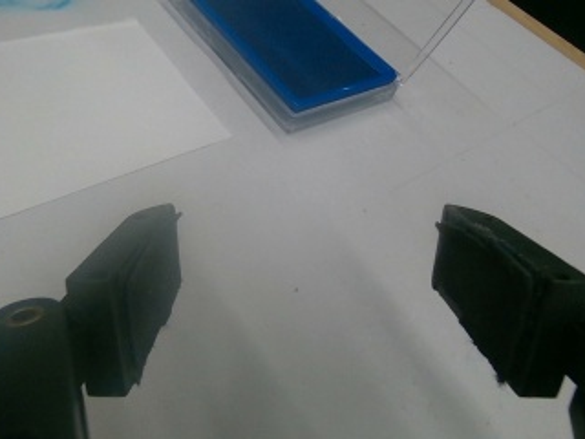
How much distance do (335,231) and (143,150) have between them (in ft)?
0.32

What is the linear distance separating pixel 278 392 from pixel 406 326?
0.06 meters

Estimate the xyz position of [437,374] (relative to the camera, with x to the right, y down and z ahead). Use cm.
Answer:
(5.7, 6.1, 15.8)

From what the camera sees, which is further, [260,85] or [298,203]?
[260,85]

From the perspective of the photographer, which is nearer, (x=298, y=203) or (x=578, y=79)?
(x=298, y=203)

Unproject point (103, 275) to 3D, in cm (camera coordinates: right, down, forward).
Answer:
(-3.2, 0.9, 6.6)

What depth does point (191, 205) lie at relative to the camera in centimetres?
17.1

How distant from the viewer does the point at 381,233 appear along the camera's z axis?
19.1cm

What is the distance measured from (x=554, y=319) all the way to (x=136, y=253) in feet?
0.25

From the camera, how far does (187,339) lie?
13.9cm

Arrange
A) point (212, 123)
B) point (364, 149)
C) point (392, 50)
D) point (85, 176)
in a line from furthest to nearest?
point (392, 50)
point (364, 149)
point (212, 123)
point (85, 176)

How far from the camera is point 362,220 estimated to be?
0.19m

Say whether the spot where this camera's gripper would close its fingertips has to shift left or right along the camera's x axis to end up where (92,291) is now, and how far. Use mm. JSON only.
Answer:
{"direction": "left", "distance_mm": 37}

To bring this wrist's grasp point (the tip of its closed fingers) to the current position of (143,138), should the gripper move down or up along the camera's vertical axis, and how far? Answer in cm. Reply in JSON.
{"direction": "up", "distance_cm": 4.5}

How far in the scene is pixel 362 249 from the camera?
18.3cm

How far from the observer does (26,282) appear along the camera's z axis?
0.14 metres

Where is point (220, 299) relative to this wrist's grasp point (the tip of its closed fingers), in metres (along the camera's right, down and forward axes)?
(-0.032, 0.024, 0.038)

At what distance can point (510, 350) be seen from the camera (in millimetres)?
76

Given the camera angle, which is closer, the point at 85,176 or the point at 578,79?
the point at 85,176

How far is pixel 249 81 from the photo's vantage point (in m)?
0.22

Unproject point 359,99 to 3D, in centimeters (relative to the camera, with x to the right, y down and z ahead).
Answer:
(3.9, -7.0, 23.3)

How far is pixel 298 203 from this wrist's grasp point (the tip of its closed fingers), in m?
0.08

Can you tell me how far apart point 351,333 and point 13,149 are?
0.16 meters

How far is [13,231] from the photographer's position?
0.14 metres

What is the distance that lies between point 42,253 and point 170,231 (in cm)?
8.1

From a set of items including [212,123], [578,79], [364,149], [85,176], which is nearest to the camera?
[85,176]

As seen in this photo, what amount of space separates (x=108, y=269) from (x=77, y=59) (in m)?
0.18
